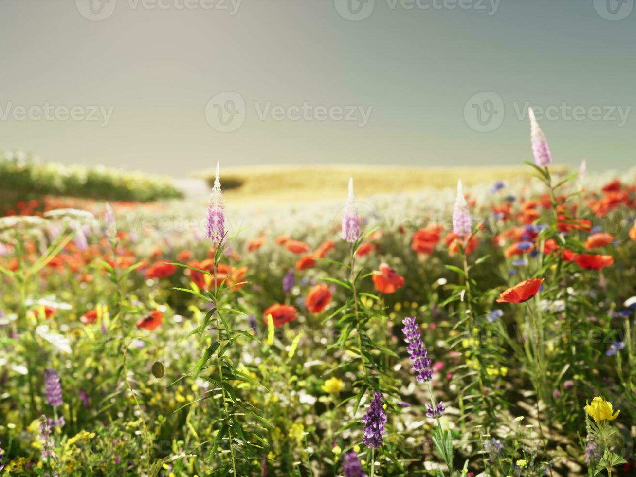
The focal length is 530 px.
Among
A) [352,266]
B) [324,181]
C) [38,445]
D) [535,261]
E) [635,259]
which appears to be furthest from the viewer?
[324,181]

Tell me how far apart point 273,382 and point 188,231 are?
249 inches

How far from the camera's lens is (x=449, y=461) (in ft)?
7.68

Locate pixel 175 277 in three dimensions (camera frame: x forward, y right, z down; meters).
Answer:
(7.62, -2.03, 0.56)

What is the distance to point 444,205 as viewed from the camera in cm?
828

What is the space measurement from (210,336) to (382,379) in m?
0.97

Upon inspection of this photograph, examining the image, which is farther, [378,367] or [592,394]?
[592,394]

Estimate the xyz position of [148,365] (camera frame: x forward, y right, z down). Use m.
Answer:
(4.33, -1.38, 1.03)

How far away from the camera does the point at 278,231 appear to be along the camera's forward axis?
27.2ft

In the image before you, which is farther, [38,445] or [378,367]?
[38,445]

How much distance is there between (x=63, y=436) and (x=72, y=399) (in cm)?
36

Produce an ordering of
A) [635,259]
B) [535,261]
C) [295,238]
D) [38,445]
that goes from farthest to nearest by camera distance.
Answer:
[295,238], [635,259], [535,261], [38,445]

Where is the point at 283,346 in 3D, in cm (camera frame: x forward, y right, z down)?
(446, -29, 91)

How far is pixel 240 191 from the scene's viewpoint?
1036 inches

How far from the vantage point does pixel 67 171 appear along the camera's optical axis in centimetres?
2398

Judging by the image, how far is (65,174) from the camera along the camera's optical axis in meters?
23.5

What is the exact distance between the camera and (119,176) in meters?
26.6

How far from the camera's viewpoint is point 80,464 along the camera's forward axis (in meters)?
2.89

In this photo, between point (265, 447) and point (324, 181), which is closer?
point (265, 447)

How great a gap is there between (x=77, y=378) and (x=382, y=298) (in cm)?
286

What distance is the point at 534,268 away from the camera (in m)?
3.95

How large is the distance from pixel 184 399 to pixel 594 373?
278 cm

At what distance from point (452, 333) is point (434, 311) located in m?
0.42
